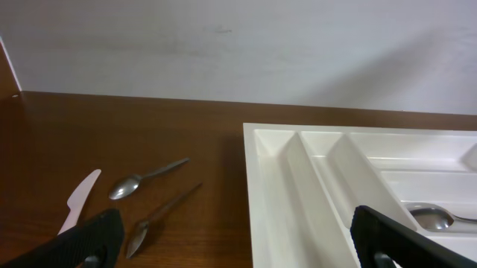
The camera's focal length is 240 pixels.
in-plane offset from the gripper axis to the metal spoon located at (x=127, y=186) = 152mm to the left, 134mm down
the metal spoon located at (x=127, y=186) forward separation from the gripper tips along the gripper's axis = 190mm
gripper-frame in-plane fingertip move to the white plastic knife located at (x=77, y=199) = 213mm to the left, 144mm down
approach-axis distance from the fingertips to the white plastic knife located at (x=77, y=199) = 174mm
